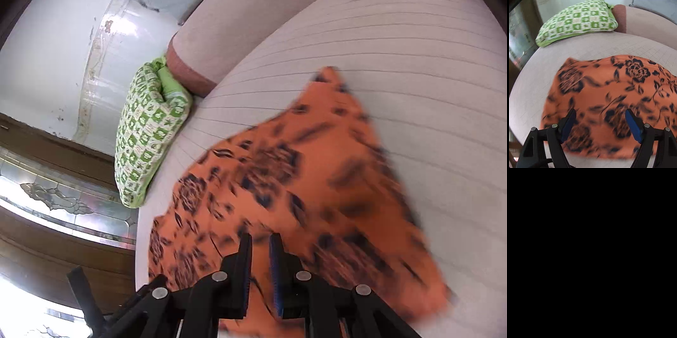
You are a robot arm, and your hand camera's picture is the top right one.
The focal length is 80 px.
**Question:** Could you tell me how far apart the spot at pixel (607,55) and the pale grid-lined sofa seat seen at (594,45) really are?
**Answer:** ~85 mm.

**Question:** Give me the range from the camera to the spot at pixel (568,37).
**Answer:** ~379 mm.

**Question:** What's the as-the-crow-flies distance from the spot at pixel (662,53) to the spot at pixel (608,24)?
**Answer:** ~303 mm.

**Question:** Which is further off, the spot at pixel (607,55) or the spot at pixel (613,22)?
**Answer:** The spot at pixel (613,22).

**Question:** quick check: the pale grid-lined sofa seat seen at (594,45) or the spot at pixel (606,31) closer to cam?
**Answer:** The pale grid-lined sofa seat seen at (594,45).

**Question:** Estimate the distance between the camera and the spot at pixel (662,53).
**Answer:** ~255 mm.

